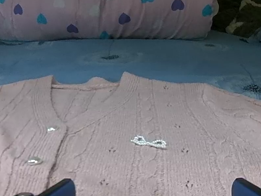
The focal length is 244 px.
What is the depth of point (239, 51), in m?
0.725
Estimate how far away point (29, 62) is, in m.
0.618
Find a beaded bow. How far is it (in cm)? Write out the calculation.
Location: (154, 144)
Edges: (131, 139), (166, 145)
Size in pixels = √((166 - 131)² + (145 - 139)²) = 36 px
Real size ≈ 3.8 cm
Depth = focal length · real size / size in pixels = 244 · 3.8 / 36 = 25.8 cm
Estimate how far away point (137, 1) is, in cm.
73.3
